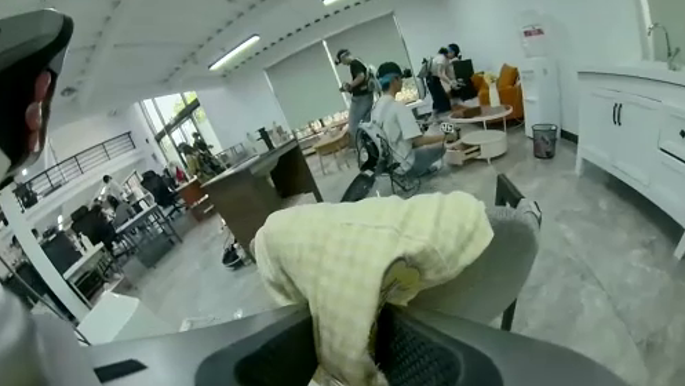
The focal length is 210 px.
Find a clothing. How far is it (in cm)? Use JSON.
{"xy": [390, 115], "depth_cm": 142.5}
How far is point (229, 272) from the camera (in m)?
1.69
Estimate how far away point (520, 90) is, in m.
1.92
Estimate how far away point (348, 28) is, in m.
3.62
